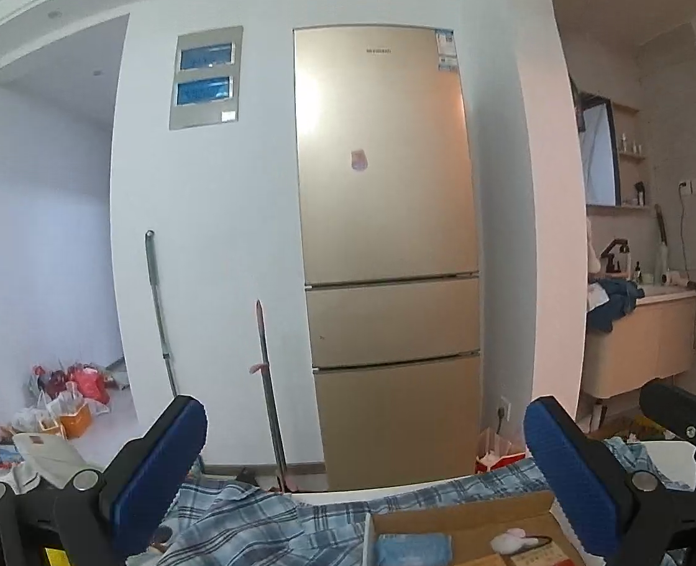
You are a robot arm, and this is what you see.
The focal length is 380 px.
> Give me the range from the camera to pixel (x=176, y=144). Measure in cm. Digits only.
150.9
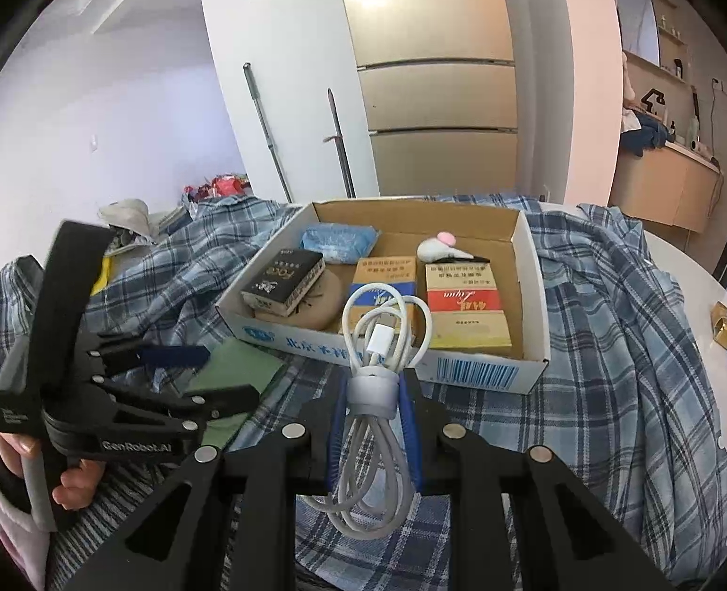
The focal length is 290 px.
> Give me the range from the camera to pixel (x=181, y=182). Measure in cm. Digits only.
240.2
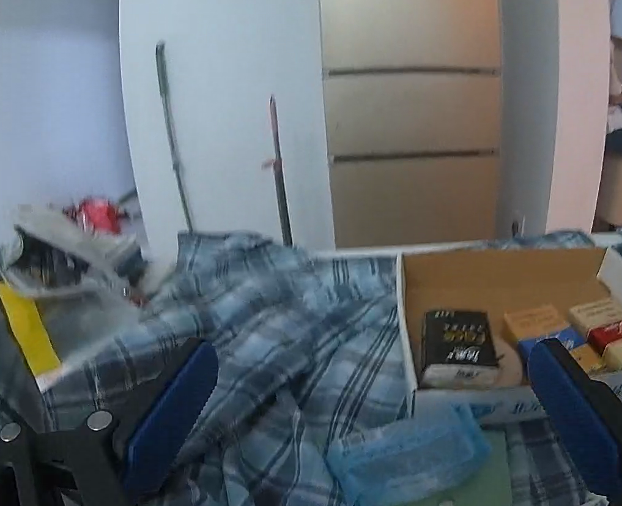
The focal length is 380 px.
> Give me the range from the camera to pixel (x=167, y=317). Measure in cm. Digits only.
28.7
